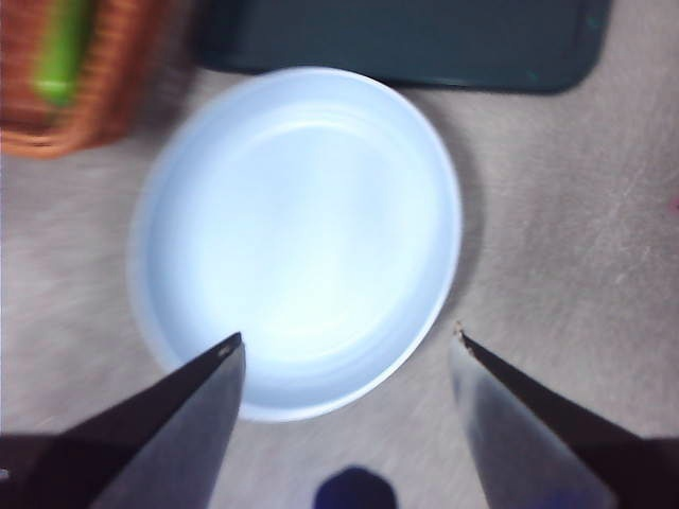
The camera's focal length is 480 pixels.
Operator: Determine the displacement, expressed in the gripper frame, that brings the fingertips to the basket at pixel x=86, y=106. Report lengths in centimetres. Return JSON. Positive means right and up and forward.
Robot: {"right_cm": -15.8, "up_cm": 5.0, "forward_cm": 19.8}
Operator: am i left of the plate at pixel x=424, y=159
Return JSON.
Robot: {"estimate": true}
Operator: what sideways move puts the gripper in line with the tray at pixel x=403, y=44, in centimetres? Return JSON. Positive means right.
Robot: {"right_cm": 3.4}
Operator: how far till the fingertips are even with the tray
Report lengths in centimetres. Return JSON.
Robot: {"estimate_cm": 21.7}
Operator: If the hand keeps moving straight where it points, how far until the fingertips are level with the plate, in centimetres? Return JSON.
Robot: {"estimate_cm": 16.1}
